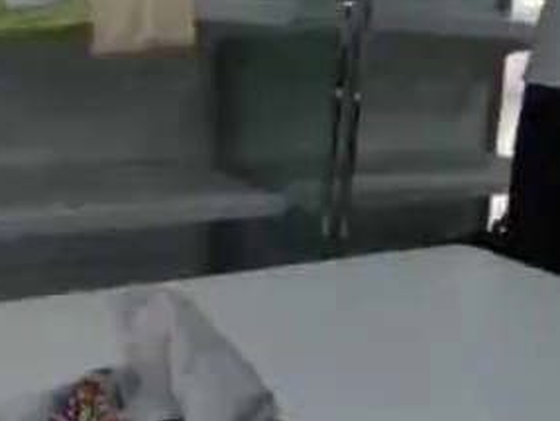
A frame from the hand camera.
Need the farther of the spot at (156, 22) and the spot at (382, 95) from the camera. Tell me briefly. The spot at (382, 95), it's more distant.
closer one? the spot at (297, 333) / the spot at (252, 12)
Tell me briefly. That's the spot at (297, 333).
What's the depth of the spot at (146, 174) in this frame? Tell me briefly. Close to 4.6 feet.
